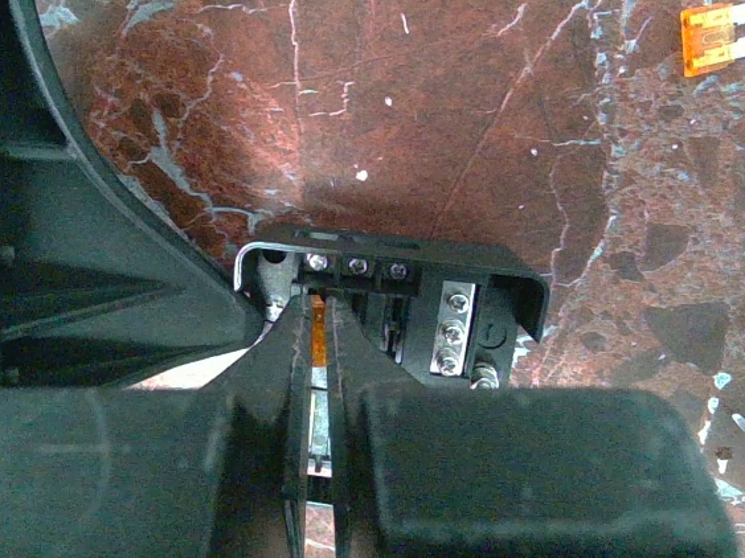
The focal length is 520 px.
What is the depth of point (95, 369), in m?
0.135
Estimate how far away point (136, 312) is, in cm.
13.7
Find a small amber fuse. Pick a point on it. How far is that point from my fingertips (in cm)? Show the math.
Where the fingertips would meet: at (305, 307), depth ~ 14.9 cm
Small amber fuse: at (708, 28), depth ~ 14.8 cm
Forward = object depth - fingertip depth = 14.8 - 14.9 = -0.1 cm
Right of the fingertips ~ 11.6 cm
Down from the fingertips ~ -8.0 cm
Straight-line distance = sqrt(forward**2 + right**2 + down**2) = sqrt((-0.1)**2 + 11.6**2 + (-8.0)**2) = 14.1 cm
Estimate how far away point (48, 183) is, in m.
0.113
